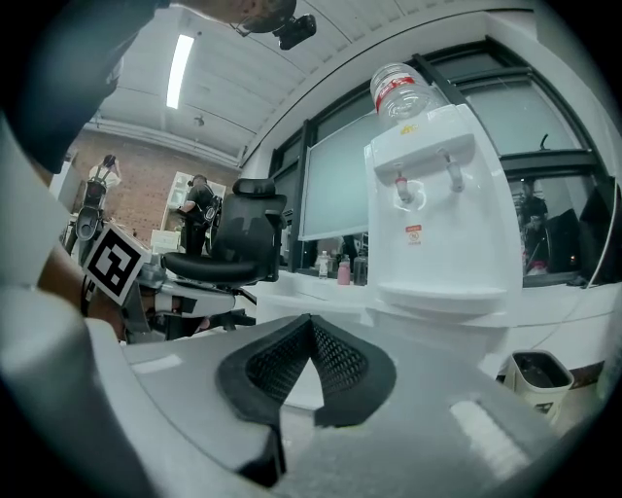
Prompt: I'd like to know the distance between point column 204, row 153 and point column 286, row 118. Report lengths in m. Just the number.
Response: 1.79

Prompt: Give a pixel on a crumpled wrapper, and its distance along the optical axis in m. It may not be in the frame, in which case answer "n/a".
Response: n/a

